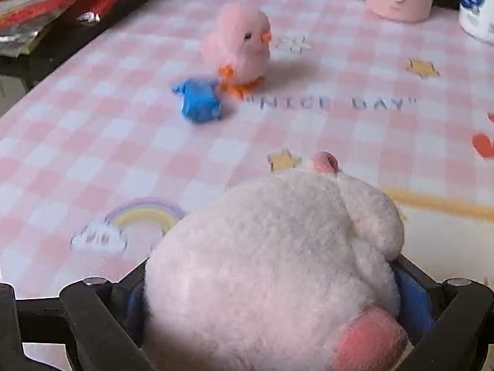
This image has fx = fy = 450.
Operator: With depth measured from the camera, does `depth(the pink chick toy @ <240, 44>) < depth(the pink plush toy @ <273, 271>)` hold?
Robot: no
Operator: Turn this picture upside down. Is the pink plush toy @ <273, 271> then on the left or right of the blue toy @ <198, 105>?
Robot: left
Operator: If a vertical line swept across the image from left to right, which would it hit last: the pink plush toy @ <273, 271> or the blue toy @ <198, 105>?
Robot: the pink plush toy
